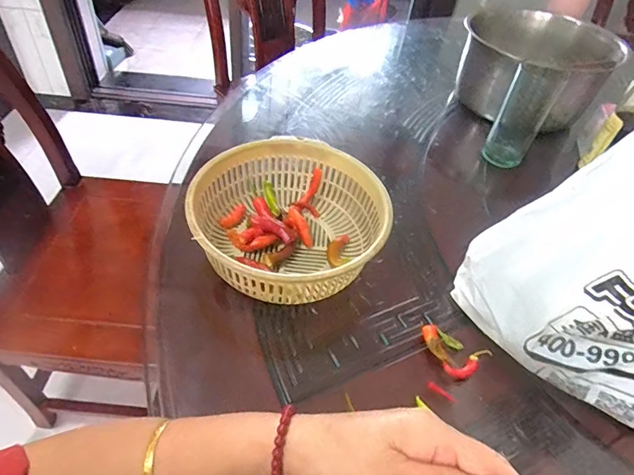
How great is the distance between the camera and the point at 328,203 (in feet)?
1.636

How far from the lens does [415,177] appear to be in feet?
1.929

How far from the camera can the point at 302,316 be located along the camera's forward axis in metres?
0.414

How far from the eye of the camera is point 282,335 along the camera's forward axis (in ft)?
1.325

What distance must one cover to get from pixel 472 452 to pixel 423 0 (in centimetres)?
195.1

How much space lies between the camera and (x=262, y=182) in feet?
1.637

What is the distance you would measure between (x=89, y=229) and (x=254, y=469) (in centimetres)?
79.7

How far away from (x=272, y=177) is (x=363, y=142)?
195 millimetres

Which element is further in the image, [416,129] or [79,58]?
[79,58]

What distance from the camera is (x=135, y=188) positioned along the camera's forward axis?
3.205 feet

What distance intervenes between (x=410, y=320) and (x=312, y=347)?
0.337 feet

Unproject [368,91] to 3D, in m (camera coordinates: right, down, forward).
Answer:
(0.089, -0.254, 0.733)

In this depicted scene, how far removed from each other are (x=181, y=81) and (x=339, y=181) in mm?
1951

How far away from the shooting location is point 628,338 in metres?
0.352

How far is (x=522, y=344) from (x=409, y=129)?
399 millimetres

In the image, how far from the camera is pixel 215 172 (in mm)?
446

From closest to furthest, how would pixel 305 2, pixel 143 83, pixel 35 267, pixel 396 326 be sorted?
pixel 396 326 < pixel 35 267 < pixel 305 2 < pixel 143 83

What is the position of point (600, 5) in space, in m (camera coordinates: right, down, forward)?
(0.968, -0.800, 1.485)

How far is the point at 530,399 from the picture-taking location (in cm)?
39.9

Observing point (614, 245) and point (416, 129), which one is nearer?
point (614, 245)

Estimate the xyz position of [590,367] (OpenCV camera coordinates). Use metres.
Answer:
(0.209, 0.099, 0.347)

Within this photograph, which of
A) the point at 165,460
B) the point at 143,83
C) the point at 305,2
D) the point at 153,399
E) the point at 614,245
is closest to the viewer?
the point at 165,460
